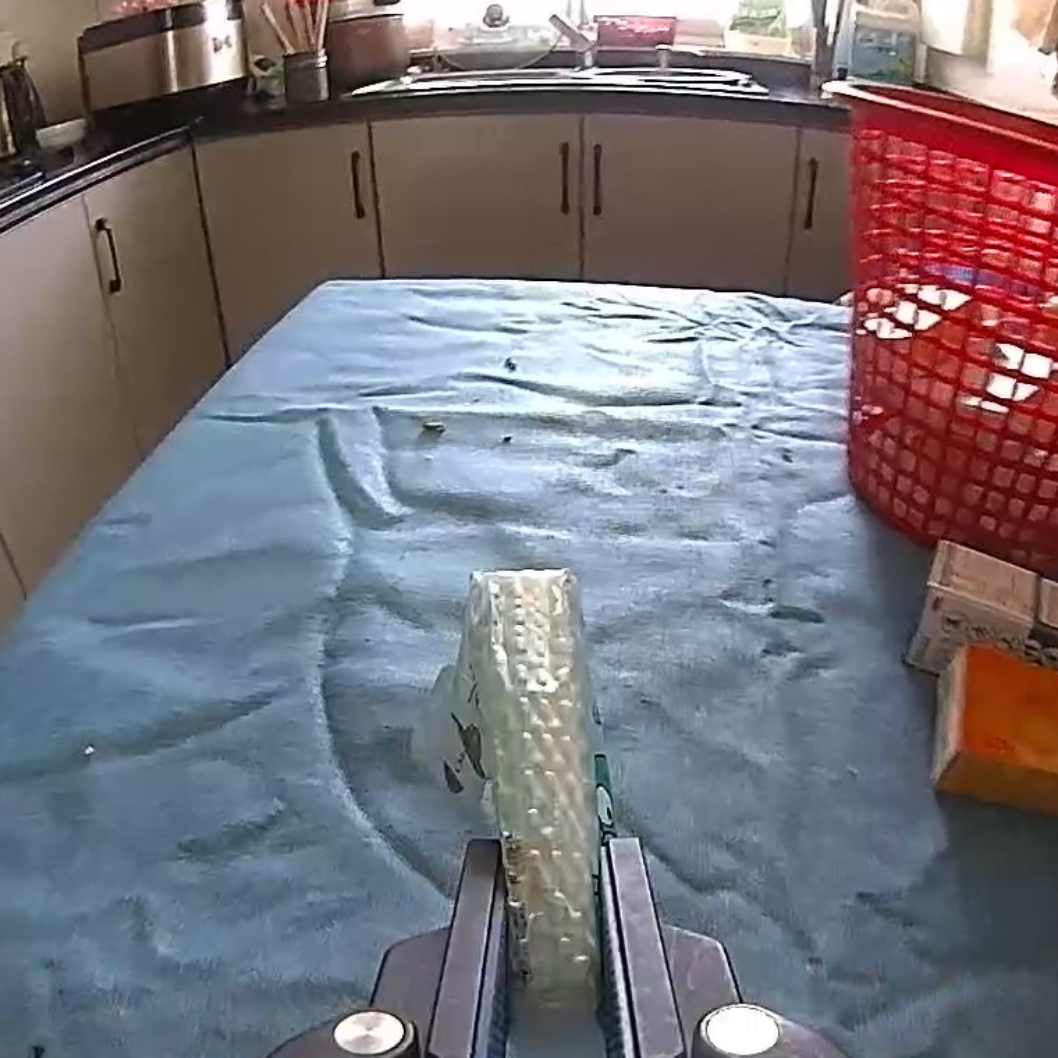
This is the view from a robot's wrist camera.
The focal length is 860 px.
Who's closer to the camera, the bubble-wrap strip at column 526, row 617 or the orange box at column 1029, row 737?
The bubble-wrap strip.
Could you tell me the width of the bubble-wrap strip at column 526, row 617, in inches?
0.5 inches.
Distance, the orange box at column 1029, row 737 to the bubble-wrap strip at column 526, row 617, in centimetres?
18.4 centimetres.
